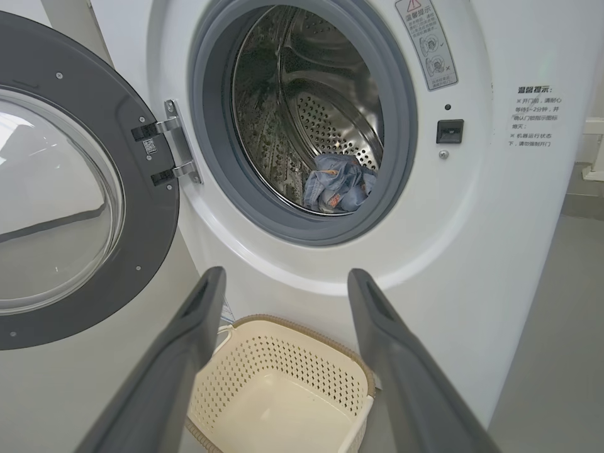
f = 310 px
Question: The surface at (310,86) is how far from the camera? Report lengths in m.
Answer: About 0.644 metres.

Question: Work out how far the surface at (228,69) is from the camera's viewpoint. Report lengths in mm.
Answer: About 423 millimetres.

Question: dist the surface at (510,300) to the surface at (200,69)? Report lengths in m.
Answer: About 0.448 metres.

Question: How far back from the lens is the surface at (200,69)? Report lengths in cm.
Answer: About 39.3 centimetres.

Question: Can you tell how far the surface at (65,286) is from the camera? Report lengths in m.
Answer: About 0.431 metres.

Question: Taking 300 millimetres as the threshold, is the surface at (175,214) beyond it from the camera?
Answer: Yes.

